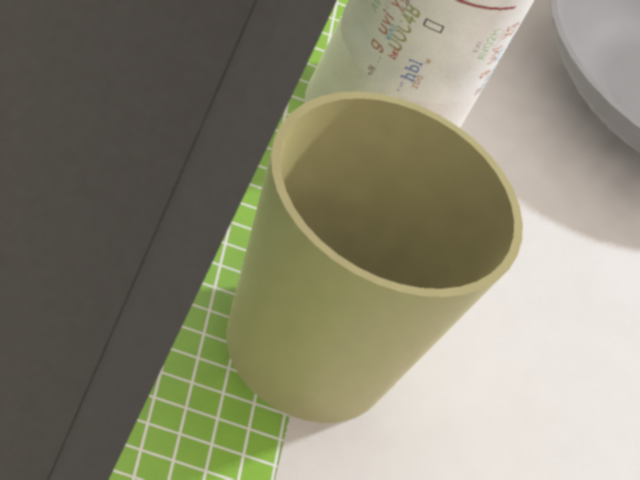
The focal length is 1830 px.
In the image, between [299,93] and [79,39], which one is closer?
[79,39]

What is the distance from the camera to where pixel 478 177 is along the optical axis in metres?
0.593

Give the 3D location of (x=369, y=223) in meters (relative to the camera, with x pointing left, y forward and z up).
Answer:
(-0.017, 0.621, 0.006)

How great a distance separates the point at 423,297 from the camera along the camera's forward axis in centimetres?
54.0

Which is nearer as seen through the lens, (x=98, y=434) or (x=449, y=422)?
(x=98, y=434)

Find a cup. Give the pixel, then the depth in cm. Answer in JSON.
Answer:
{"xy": [385, 222], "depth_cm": 61.9}

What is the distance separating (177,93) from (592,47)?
48.7 cm

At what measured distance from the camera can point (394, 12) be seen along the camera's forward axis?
64.8 centimetres

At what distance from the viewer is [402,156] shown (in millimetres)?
604

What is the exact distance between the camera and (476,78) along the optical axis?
2.192 ft

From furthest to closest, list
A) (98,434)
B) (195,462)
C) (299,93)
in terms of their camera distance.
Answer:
1. (299,93)
2. (195,462)
3. (98,434)

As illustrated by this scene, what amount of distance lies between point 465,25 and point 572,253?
11.2 cm

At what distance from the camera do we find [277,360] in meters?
0.585

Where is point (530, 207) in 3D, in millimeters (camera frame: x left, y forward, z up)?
(-82, 713, 13)

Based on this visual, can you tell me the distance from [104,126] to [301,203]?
0.251 m

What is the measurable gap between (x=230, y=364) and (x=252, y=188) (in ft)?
0.274

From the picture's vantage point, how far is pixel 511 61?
76.9 cm

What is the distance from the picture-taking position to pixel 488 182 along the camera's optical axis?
1.936ft
